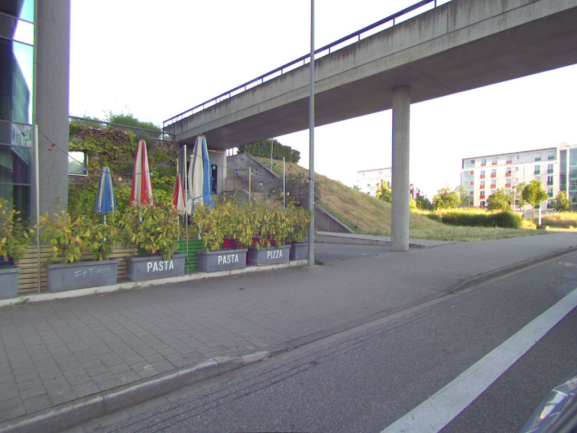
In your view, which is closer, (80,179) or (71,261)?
(71,261)

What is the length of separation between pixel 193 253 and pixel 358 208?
19.0 metres

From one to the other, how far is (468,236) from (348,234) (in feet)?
19.4

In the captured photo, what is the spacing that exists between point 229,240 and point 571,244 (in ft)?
48.7

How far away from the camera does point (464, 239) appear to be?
654 inches

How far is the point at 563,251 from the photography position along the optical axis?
13.0 m

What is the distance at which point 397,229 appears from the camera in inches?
493

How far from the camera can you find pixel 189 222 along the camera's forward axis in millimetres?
7167

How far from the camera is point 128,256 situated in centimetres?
639

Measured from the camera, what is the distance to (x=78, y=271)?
18.4ft

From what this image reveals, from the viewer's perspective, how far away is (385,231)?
2058 centimetres

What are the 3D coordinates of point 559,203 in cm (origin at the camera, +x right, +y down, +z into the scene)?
(5381, -257, 7298)

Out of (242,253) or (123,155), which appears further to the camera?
(123,155)

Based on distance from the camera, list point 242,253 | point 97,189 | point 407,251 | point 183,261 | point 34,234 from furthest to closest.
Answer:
1. point 97,189
2. point 407,251
3. point 242,253
4. point 183,261
5. point 34,234

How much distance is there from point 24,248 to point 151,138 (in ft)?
52.0

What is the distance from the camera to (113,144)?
61.2 feet

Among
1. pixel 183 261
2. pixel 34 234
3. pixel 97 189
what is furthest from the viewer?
pixel 97 189

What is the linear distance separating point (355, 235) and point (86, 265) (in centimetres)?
1347

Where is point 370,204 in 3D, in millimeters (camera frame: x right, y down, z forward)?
(6575, -943, 28922)

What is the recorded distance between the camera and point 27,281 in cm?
555

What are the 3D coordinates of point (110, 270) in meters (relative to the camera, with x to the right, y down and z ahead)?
(-3.00, 0.87, 5.93)

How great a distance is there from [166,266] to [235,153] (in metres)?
22.6

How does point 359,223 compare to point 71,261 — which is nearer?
point 71,261
